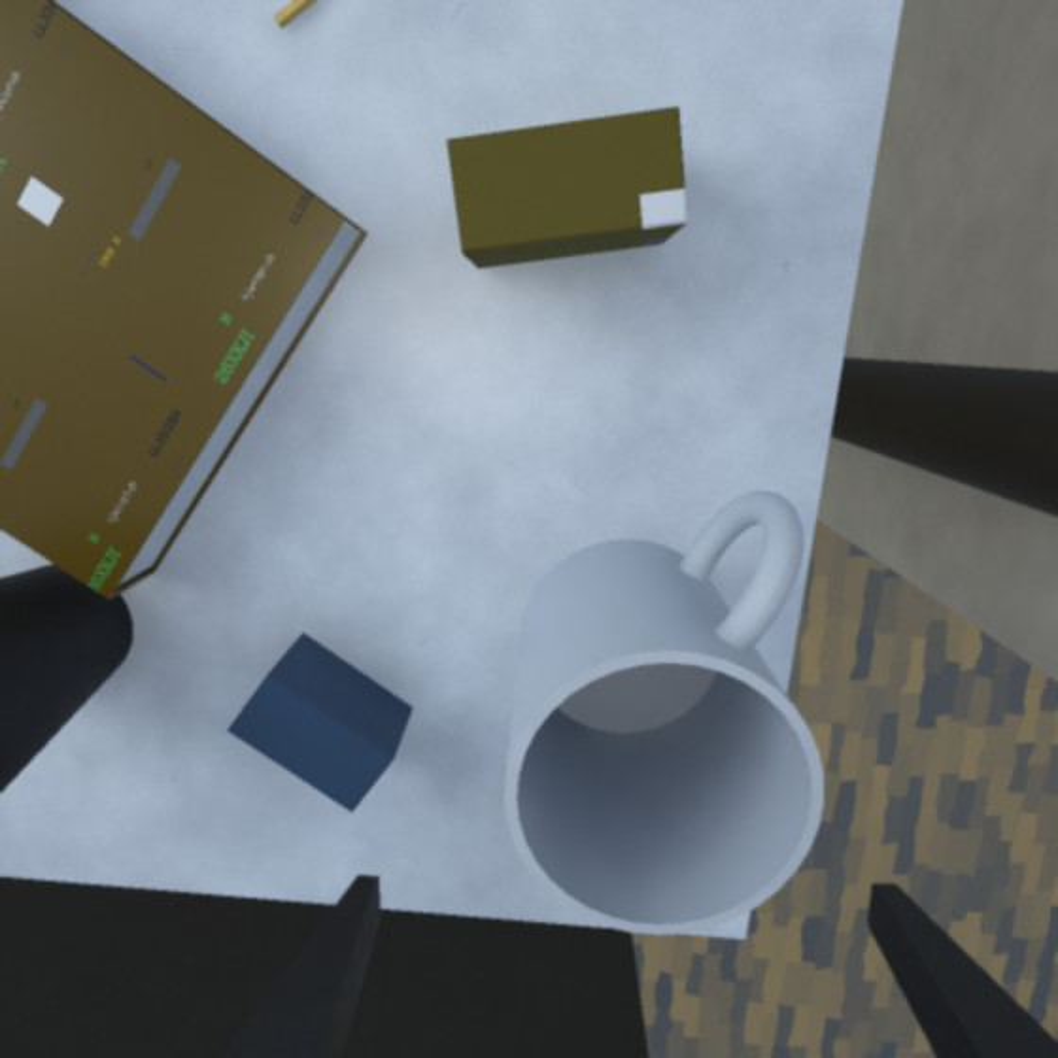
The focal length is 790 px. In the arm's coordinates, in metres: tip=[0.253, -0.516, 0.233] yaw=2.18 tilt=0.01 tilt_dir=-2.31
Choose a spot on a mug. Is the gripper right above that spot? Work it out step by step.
Mug: pixel (662, 745)
Where the gripper would land: (576, 541)
Error right in the image ~ 0.030 m
Error up in the image ~ -0.071 m
Image right, in the arm's axes = (cos(yaw), sin(yaw)) = (cos(2.18), sin(2.18)) = (-0.572, 0.820)
Image up, in the arm's axes = (-sin(yaw), cos(yaw)) = (-0.820, -0.572)
Move = error right * image right + error up * image up = 0.030 * (-0.572, 0.820) + (-0.071) * (-0.820, -0.572) = (0.041, 0.065) m
New position = tip + move = (0.253, -0.516) + (0.041, 0.065) = (0.294, -0.451) m
Distance to move = sqrt(0.041**2 + 0.065**2) = 0.077 m
Lined up (within 0.02 m)? 0.077 >= 0.02, so no
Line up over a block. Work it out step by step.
Block: pixel (324, 722)
Where the gripper would land: (576, 541)
Error right in the image ~ -0.083 m
Error up in the image ~ -0.051 m
Image right, in the arm's axes = (cos(yaw), sin(yaw)) = (cos(2.18), sin(2.18)) = (-0.572, 0.820)
Image up, in the arm's axes = (-sin(yaw), cos(yaw)) = (-0.820, -0.572)
Move = error right * image right + error up * image up = -0.083 * (-0.572, 0.820) + (-0.051) * (-0.820, -0.572) = (0.089, -0.039) m
New position = tip + move = (0.253, -0.516) + (0.089, -0.039) = (0.342, -0.555) m
Distance to move = sqrt(0.089**2 + (-0.039)**2) = 0.097 m
Lined up before the move (within 0.02 m)? 0.097 >= 0.02, so no
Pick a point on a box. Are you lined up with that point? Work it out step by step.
Box: pixel (569, 187)
Where the gripper would land: (576, 541)
Error right in the image ~ -0.005 m
Error up in the image ~ 0.108 m
Image right, in the arm's axes = (cos(yaw), sin(yaw)) = (cos(2.18), sin(2.18)) = (-0.572, 0.820)
Image up, in the arm's axes = (-sin(yaw), cos(yaw)) = (-0.820, -0.572)
Move = error right * image right + error up * image up = -0.005 * (-0.572, 0.820) + 0.108 * (-0.820, -0.572) = (-0.086, -0.066) m
New position = tip + move = (0.253, -0.516) + (-0.086, -0.066) = (0.167, -0.582) m
Distance to move = sqrt((-0.086)**2 + (-0.066)**2) = 0.108 m
Lined up (within 0.02 m)? 0.108 >= 0.02, so no
